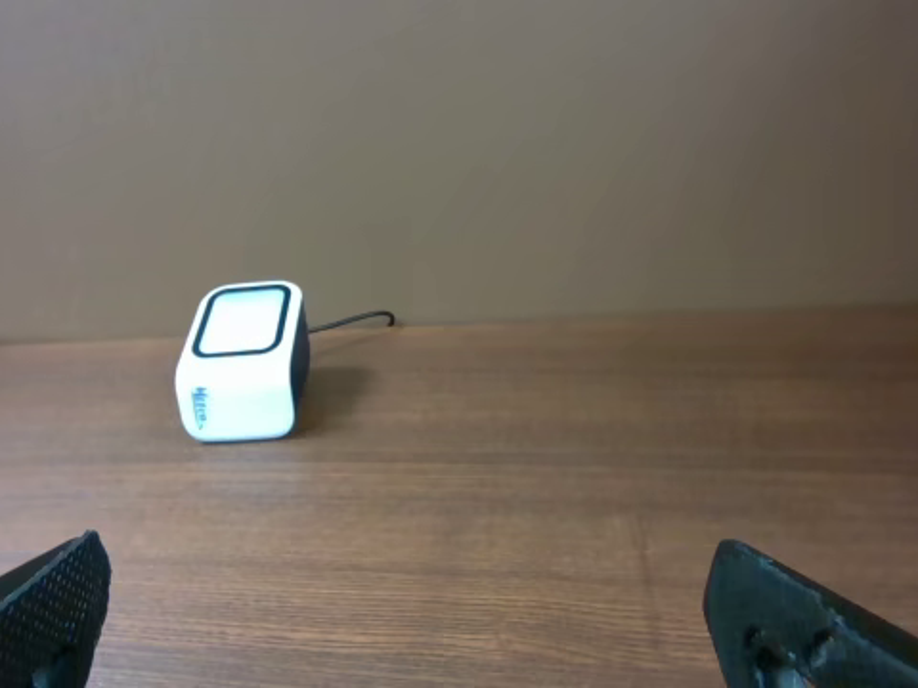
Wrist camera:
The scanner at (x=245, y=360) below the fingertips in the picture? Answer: no
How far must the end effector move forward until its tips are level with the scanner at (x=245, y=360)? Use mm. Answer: 344 millimeters
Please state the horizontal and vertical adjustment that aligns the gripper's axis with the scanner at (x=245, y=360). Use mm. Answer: 123 millimeters to the left, 134 millimeters down
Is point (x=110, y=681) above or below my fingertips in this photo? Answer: below
